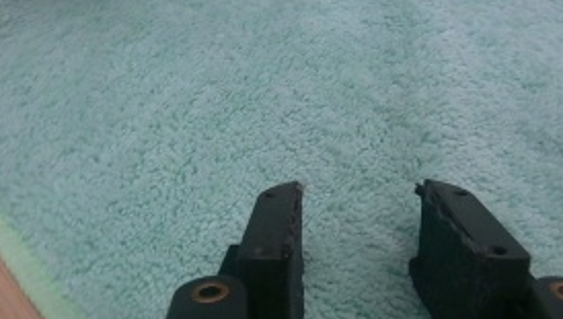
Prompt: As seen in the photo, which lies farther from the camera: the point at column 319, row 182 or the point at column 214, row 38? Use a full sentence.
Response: Of the two, the point at column 319, row 182 and the point at column 214, row 38, the farther is the point at column 214, row 38.

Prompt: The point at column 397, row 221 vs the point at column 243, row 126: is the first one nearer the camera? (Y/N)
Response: Y

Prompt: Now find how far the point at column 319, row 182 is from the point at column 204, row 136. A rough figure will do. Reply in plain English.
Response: Straight-line distance, the point at column 204, row 136 to the point at column 319, row 182: 4 cm.

